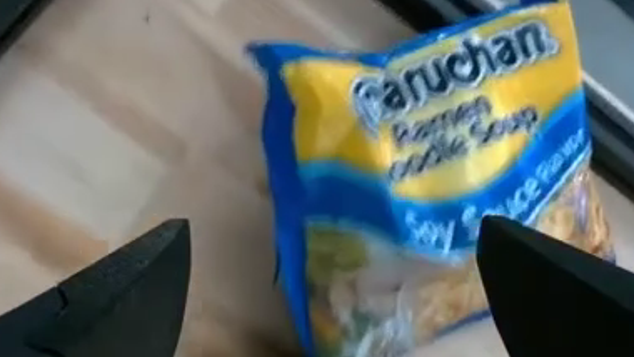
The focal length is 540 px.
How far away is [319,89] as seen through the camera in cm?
16.0

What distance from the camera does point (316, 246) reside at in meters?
0.171

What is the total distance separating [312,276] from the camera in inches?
6.83

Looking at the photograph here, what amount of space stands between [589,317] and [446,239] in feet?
0.330

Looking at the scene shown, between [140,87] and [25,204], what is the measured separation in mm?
54

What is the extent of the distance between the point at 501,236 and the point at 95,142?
0.442ft

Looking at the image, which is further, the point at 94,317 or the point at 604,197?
the point at 604,197

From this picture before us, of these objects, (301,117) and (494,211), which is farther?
(494,211)

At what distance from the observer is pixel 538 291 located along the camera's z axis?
89 millimetres

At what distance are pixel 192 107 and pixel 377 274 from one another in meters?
0.087

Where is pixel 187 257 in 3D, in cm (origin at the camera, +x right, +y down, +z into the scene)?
(-2.5, 1.5, 10.3)

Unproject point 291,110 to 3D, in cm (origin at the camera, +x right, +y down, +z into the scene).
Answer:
(-0.8, -2.1, 16.5)

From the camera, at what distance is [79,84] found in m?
0.178

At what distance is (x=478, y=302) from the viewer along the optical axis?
0.637 feet

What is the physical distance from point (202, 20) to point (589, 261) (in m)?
0.158

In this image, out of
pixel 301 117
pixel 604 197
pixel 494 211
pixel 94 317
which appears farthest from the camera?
pixel 604 197

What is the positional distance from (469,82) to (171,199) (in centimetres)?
11.1

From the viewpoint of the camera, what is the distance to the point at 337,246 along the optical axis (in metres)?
0.171

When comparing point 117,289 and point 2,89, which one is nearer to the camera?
point 117,289

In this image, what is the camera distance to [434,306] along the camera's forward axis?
0.186 meters

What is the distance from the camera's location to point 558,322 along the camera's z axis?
84mm

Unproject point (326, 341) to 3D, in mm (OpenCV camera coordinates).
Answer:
(3, 52, 178)

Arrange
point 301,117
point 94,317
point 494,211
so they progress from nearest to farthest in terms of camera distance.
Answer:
point 94,317
point 301,117
point 494,211
